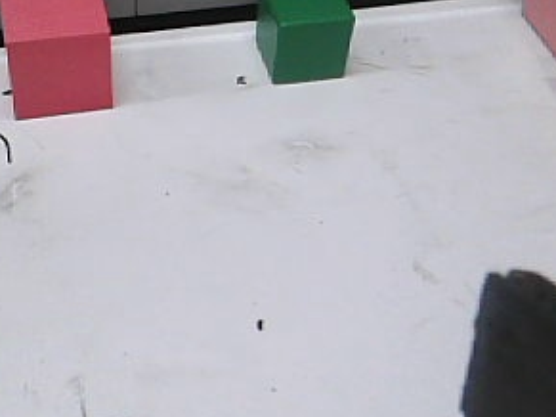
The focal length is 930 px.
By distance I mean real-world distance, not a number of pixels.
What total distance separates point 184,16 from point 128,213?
0.574ft

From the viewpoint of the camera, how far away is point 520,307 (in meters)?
0.10

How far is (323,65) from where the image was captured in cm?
58.7

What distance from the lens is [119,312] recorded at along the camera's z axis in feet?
1.53

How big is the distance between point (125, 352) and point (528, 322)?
0.37 meters

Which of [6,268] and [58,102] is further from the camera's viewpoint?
[58,102]

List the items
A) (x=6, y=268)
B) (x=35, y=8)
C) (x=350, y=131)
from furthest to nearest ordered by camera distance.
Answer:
1. (x=350, y=131)
2. (x=35, y=8)
3. (x=6, y=268)

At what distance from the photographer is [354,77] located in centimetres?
60.1

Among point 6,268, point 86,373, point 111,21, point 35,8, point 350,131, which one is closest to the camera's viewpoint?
point 86,373

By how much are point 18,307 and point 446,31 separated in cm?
34.5

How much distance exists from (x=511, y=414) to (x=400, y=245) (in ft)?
1.33

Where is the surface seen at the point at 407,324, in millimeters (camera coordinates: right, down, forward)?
(64, 56, 478)

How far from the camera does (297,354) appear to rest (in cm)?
45.9

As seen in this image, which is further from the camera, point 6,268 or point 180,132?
point 180,132

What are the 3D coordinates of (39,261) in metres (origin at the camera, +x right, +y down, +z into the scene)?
(-0.123, 0.027, 0.482)

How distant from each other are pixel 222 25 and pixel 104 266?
8.42 inches

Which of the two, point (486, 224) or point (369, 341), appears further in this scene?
point (486, 224)

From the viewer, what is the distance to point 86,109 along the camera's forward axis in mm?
556

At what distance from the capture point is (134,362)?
448 millimetres

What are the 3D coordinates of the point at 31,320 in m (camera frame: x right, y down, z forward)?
(-0.120, 0.054, 0.458)

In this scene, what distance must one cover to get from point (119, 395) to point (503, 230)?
0.23 meters

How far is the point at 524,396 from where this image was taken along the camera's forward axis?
10.4 cm

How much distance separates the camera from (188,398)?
1.436 feet
